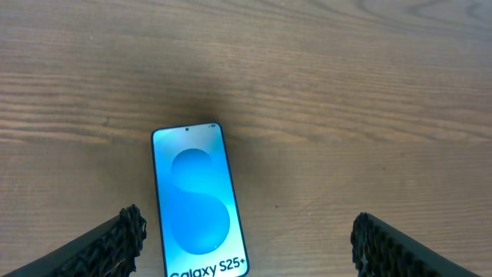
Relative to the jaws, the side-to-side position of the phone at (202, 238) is 4.2 cm to the left.
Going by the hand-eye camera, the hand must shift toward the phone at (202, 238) down.
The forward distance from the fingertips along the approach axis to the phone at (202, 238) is 9.7 cm.
